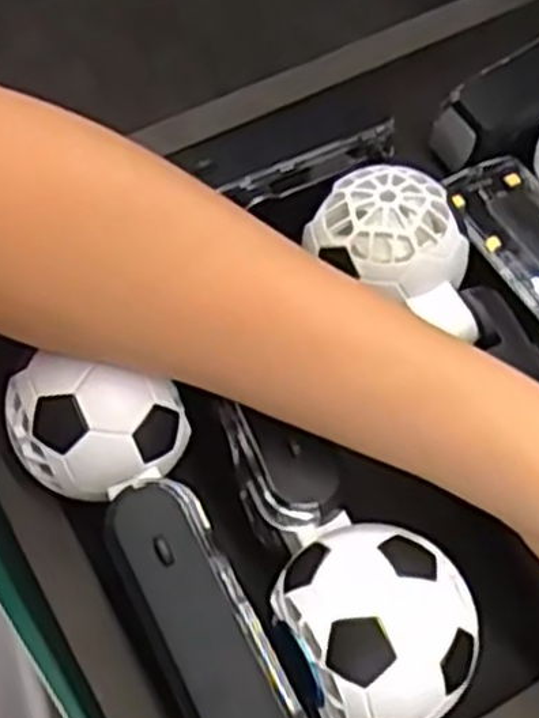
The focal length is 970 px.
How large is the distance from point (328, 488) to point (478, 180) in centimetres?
16.9

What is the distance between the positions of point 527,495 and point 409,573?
0.138ft

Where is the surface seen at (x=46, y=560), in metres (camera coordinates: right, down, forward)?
(-0.079, 0.072, 0.342)

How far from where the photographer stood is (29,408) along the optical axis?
1.050 ft

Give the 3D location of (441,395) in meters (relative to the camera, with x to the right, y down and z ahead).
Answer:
(0.051, 0.011, 0.289)

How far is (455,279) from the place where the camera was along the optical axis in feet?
1.267

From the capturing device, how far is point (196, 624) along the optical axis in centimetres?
29.8

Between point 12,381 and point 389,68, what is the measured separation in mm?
250

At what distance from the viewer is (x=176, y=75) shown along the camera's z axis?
0.553 metres

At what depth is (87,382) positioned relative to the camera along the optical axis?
31.5 cm

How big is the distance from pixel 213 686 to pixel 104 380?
0.331 ft

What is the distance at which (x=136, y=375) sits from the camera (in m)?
0.315

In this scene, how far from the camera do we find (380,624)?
0.287 meters

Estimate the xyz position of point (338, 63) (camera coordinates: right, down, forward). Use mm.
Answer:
(33, -142, 461)

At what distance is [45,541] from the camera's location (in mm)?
344

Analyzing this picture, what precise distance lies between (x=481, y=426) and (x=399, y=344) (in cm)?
3.3

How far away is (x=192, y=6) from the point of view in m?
0.566

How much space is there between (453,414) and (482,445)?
0.012 metres
